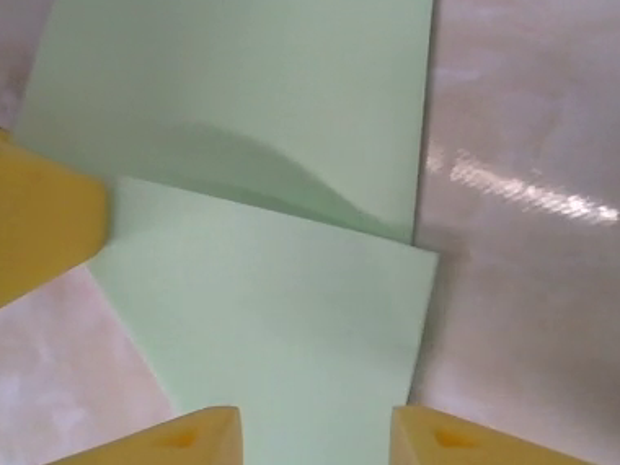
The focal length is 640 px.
The camera depth at the paper at (265,8) is 0.148 metres.
Looking at the spot at pixel (452,304) and the spot at pixel (139,279), what sits nearer the lens is the spot at pixel (452,304).
Between the spot at pixel (2,7) and the spot at pixel (323,317), the one more in the foreground is the spot at pixel (323,317).
Measured in 3D, the distance from the paper at (265,8) to the spot at pixel (139,279) is 0.078 metres.
For the spot at pixel (115,273) versus the spot at pixel (521,394), closer to the camera is the spot at pixel (521,394).
The camera is separated from the spot at pixel (336,398) by 0.142 metres.
In the real scene, the spot at pixel (323,317) and the spot at pixel (336,398) are separated by 0.018 metres, point to point.
